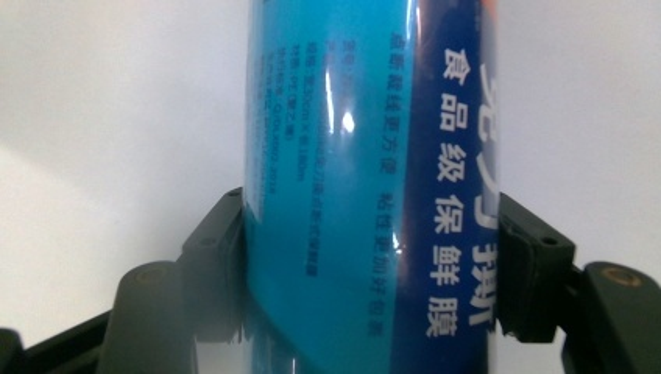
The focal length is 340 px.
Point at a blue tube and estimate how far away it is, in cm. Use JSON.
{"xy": [370, 190], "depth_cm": 6.3}
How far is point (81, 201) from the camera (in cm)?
18.0
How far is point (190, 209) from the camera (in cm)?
17.5
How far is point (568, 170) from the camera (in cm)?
15.7
